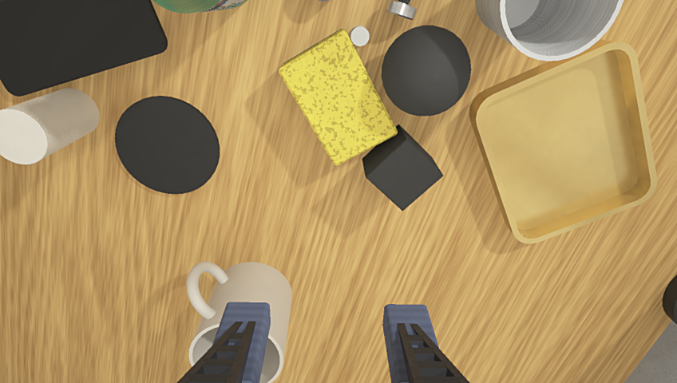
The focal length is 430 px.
The straight-line distance between pixel (220, 177) and the sponge at (338, 97) is 139 millimetres.
The coaster at (167, 144) has a depth from the camera of 377 millimetres.
Between the mug at (242, 289) and the ball at (425, 70), the more distant from the lens is the mug.
